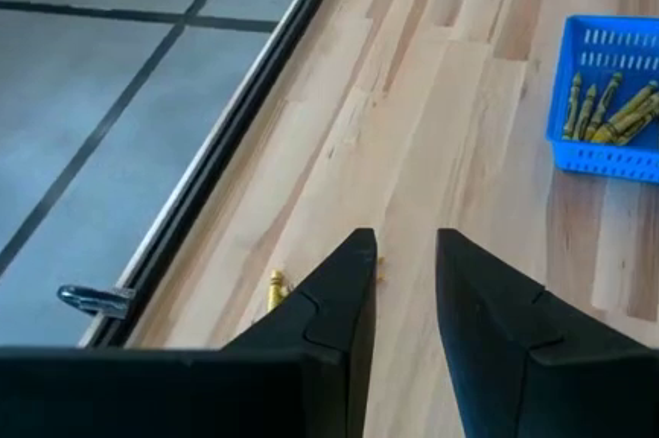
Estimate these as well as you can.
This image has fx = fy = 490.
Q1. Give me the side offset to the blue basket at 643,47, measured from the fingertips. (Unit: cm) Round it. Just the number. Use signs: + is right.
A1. 25

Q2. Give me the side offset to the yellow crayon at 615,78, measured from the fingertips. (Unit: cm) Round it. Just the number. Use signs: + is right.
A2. 23

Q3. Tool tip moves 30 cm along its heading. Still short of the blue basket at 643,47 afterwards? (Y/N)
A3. Y

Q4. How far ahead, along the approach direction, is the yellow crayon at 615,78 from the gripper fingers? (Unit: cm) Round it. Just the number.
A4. 38

